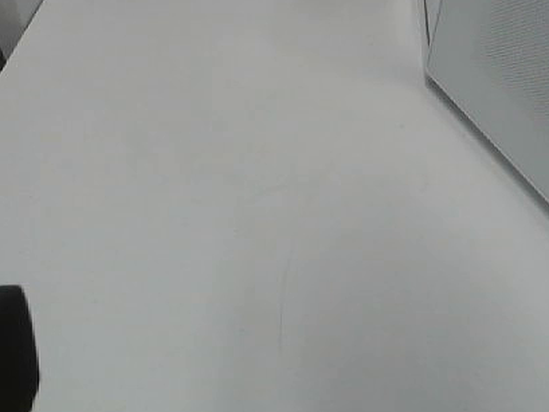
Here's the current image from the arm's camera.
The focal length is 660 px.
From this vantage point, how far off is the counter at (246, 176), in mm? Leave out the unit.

470

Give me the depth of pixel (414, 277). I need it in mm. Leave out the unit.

418

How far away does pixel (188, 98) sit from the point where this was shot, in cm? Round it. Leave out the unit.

52

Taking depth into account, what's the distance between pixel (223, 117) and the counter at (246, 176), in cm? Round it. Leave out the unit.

6

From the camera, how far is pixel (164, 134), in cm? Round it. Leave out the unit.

50

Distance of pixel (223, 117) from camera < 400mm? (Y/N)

N.

